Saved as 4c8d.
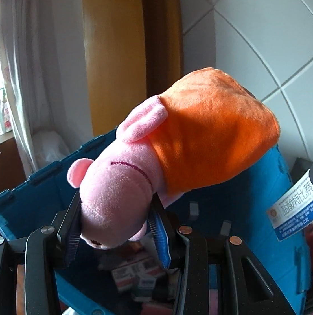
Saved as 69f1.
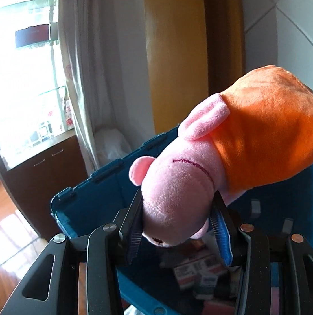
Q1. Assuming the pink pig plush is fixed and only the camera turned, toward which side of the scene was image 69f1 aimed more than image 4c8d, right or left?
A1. Left

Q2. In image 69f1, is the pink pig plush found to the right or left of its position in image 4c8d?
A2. Right

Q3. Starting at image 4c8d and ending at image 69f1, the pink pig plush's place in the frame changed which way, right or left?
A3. Right

